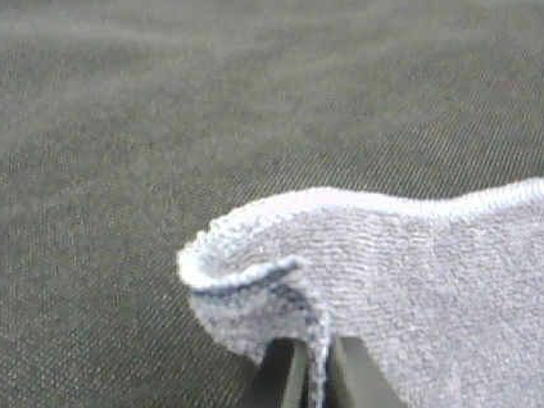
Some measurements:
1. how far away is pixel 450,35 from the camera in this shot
0.346 m
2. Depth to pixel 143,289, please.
0.210 m
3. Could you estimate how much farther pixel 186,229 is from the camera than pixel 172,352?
0.040 m
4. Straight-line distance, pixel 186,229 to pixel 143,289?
0.030 m
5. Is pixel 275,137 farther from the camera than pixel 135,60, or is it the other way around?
pixel 135,60
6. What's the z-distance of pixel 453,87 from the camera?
0.303 m
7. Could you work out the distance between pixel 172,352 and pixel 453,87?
0.190 m
